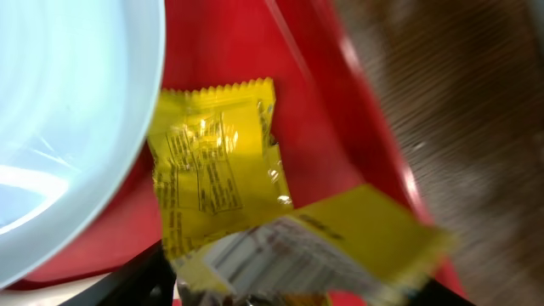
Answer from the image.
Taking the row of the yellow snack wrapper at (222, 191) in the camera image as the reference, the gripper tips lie below it.
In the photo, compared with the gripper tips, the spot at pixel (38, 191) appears higher.
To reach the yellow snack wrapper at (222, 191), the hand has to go left.
